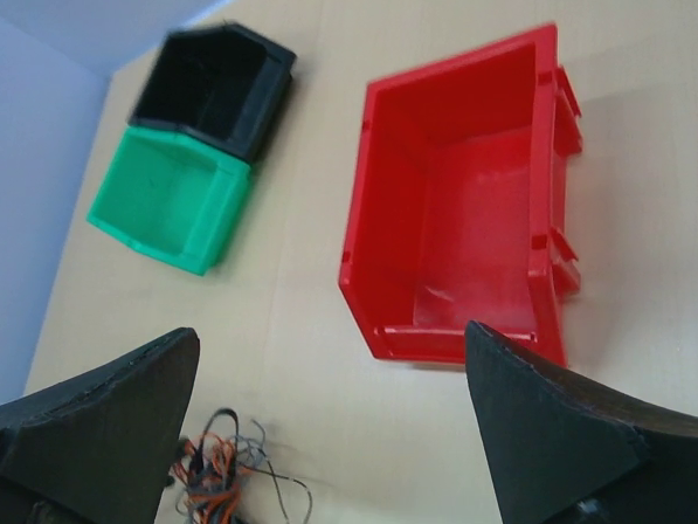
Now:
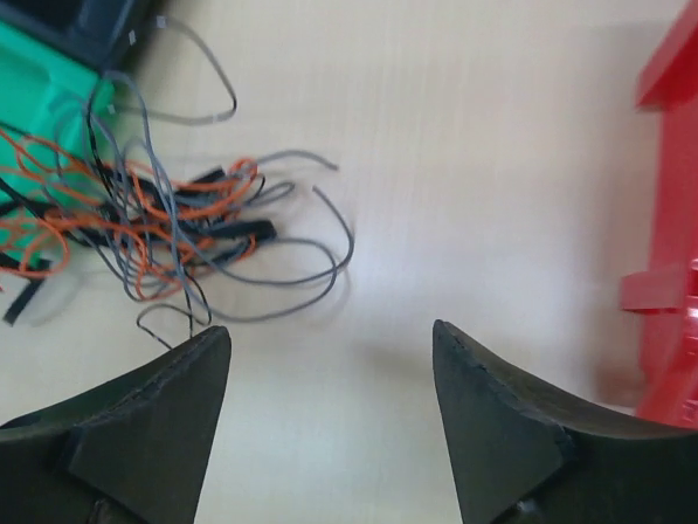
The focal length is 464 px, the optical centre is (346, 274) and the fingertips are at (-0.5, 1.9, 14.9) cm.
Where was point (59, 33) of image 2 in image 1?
[223, 141]
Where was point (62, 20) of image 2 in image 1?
[225, 135]
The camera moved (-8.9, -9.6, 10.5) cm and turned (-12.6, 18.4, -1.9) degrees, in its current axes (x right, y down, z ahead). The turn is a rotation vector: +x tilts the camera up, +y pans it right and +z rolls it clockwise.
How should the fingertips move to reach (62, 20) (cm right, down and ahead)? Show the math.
Same point in image 1: (225, 135)
Lens distortion: small
Without the rotation = (225, 135) rotated by (12.6, -18.4, 1.9) degrees = (27, -30)
Shift in y = -30 - 20 = -50 px
Pixels from centre = -30 - 274 = -304 px
Depth = (focal length * move down - pixels from centre * move ahead) / shift = (464 * (-9.6) - (-304) * 10.5) / (-50) = (-4454.4 - (-3192)) / (-50) = -1262.4 / (-50) = 25.2 cm
Right of the camera ~ -15.7 cm
Down from the camera ~ -14.0 cm
Offset = (right, down, depth) - fingertips = (-15.7, -14.0, 25.2) - (-0.5, 1.9, 14.9) = (-15.2, -15.9, 10.3) cm
Between the fingers? no
